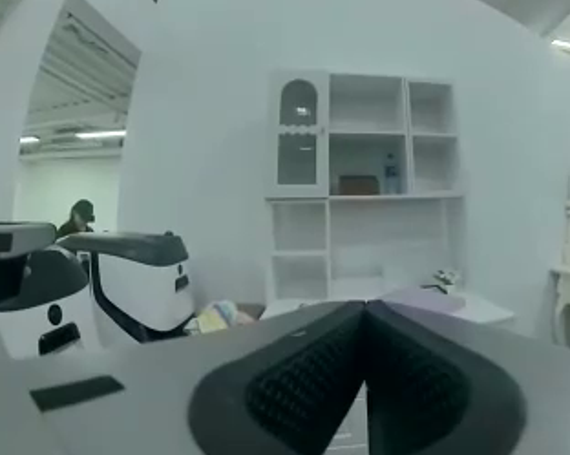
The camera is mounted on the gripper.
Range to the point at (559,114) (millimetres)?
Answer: 1225
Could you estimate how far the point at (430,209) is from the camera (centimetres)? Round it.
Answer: 146
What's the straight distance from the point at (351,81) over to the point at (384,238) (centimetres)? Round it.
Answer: 91
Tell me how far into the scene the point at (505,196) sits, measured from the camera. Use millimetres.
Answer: 1368
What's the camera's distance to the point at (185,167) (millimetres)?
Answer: 1796
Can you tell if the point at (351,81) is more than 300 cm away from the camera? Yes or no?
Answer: No.
